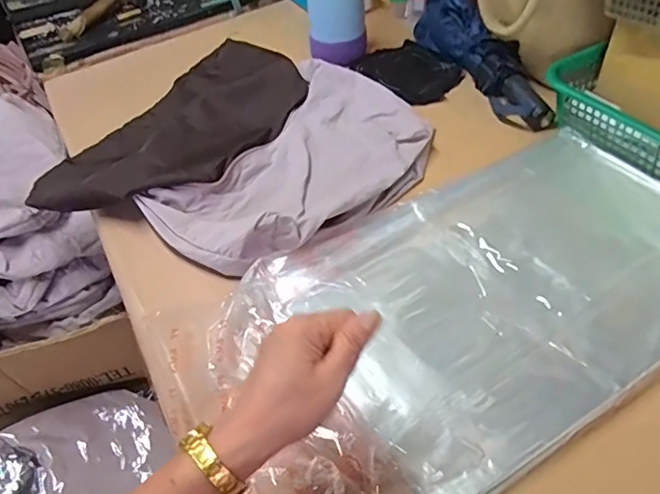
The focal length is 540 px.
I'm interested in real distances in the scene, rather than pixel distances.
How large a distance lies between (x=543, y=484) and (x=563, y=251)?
0.236m

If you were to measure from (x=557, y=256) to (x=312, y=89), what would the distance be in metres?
0.426

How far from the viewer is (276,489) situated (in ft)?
1.334

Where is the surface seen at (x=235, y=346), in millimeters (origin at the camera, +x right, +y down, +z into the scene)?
(-90, 96, 511)

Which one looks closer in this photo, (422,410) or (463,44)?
(422,410)

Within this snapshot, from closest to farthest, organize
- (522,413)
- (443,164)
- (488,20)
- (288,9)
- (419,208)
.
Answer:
(522,413) < (419,208) < (443,164) < (488,20) < (288,9)

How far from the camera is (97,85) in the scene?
1.089 metres

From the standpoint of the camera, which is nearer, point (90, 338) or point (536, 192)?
point (536, 192)

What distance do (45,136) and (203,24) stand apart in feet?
1.480

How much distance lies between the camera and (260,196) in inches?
26.09

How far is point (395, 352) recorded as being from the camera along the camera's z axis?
1.561 feet

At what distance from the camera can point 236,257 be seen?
563mm

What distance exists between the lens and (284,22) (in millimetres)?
1105

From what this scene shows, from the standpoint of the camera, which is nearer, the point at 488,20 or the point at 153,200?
the point at 153,200

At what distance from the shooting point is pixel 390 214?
1.991 ft

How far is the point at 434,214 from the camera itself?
595mm

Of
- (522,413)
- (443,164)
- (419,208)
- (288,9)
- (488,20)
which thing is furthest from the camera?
(288,9)

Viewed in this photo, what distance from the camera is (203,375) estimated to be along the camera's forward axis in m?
0.469

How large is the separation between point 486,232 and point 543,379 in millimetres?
170

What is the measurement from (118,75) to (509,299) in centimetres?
94.4

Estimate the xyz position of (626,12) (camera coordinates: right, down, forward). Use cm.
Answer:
(31.7, -25.1, 60.5)

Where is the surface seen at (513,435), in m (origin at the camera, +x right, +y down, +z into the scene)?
(0.143, 0.148, 0.425)

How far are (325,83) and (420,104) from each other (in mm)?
142
